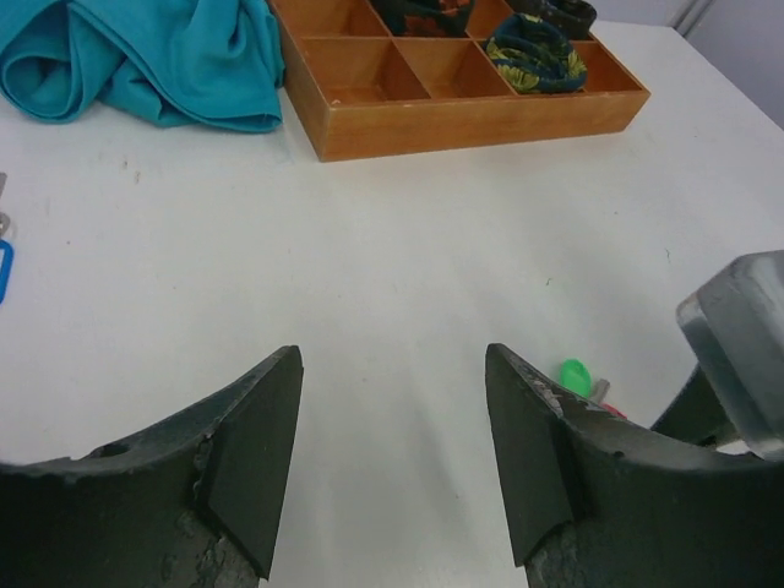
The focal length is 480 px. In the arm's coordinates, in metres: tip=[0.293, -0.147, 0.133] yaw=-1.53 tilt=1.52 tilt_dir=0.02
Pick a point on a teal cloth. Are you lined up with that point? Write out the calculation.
Teal cloth: pixel (169, 61)
Spot straight below the gripper: (335, 468)
Offset right in the image ≈ -0.138 m
Offset up in the image ≈ 0.248 m
Image right, in the arm's axes = (cos(yaw), sin(yaw)) = (cos(-1.53), sin(-1.53)) = (0.041, -0.999)
Image up, in the arm's axes = (-sin(yaw), cos(yaw)) = (0.999, 0.041)
Move = offset right * image right + offset up * image up = -0.138 * (0.041, -0.999) + 0.248 * (0.999, 0.041) = (0.242, 0.148) m
Goal = tip + move = (0.293, -0.147) + (0.242, 0.148) = (0.535, 0.001) m
Length of the move = sqrt(0.242^2 + 0.148^2) = 0.284 m
Lined up (within 0.02 m)? 0.284 >= 0.02, so no
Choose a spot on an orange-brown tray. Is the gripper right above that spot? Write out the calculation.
Orange-brown tray: pixel (374, 92)
Spot straight below the gripper: (335, 468)
Offset right in the image ≈ 0.010 m
Offset up in the image ≈ 0.323 m
Image right, in the arm's axes = (cos(yaw), sin(yaw)) = (cos(-1.53), sin(-1.53)) = (0.041, -0.999)
Image up, in the arm's axes = (-sin(yaw), cos(yaw)) = (0.999, 0.041)
Move = offset right * image right + offset up * image up = 0.010 * (0.041, -0.999) + 0.323 * (0.999, 0.041) = (0.323, 0.003) m
Goal = tip + move = (0.293, -0.147) + (0.323, 0.003) = (0.616, -0.144) m
Length of the move = sqrt(0.323^2 + 0.003^2) = 0.323 m
Lined up (within 0.02 m)? 0.323 >= 0.02, so no
